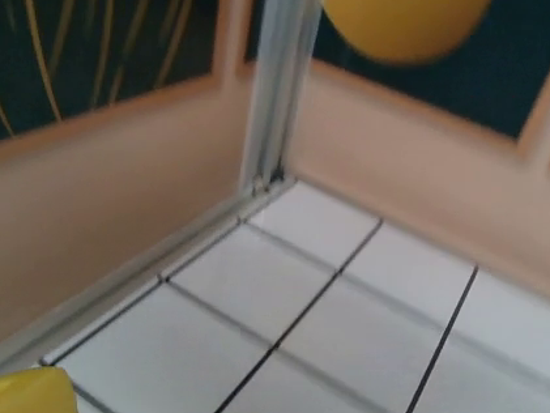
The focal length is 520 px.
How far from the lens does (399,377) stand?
35.2 cm

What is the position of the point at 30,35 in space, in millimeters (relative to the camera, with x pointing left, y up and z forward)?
(135, 94, 297)

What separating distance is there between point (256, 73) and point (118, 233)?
0.649 feet

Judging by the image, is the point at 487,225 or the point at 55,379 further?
the point at 487,225

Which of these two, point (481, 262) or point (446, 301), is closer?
point (446, 301)

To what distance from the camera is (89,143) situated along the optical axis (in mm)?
358

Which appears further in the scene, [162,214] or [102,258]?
[162,214]

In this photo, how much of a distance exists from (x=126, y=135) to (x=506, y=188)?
325 millimetres

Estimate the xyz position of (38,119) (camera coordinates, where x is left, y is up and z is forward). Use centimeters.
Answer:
(14.2, 5.2, 32.4)

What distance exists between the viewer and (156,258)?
0.422 m

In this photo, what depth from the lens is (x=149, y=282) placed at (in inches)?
15.39

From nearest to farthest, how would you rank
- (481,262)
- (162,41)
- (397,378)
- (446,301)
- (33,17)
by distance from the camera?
(33,17), (397,378), (162,41), (446,301), (481,262)

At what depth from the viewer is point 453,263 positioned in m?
0.463

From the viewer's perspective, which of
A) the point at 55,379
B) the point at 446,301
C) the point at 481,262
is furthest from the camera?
the point at 481,262

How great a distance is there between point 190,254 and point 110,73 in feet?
0.490

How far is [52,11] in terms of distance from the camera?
0.301 m

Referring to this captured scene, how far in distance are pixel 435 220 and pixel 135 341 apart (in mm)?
303

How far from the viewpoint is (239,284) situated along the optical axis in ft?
1.324

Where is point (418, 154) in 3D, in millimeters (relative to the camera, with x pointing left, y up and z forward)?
(-138, 49, 485)

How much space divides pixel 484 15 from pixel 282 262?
0.858 feet

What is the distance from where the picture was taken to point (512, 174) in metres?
0.443

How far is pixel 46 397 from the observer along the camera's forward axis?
9.0 centimetres

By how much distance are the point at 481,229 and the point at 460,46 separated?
17.1 centimetres
